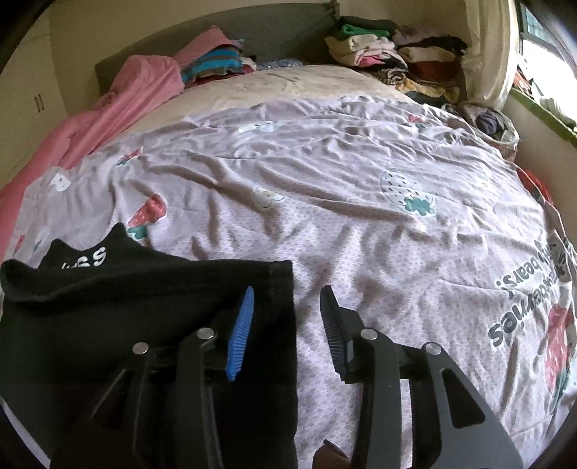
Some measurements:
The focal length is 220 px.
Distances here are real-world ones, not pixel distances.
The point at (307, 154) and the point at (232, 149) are 10.6 cm apart.
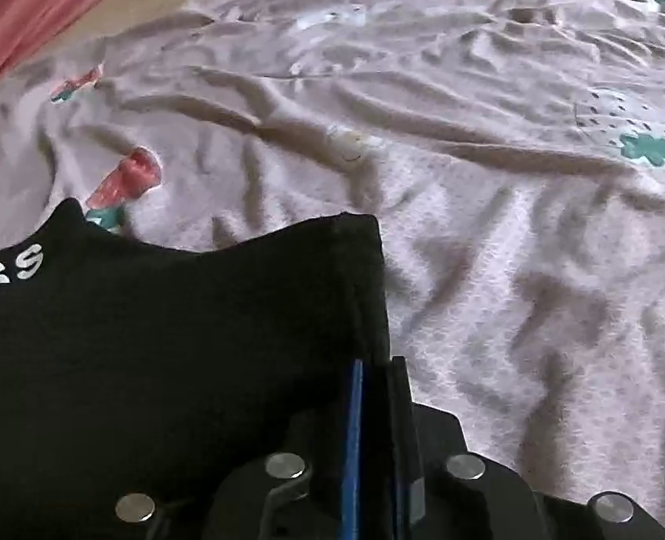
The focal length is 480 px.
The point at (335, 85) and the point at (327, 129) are 5.7 cm apart.
